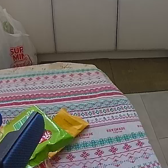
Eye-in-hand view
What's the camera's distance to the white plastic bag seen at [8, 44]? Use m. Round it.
0.92

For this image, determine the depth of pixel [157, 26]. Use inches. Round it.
41

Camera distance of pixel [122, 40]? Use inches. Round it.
44

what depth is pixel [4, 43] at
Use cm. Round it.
91

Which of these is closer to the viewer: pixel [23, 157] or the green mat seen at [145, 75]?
pixel [23, 157]

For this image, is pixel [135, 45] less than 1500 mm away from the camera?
yes

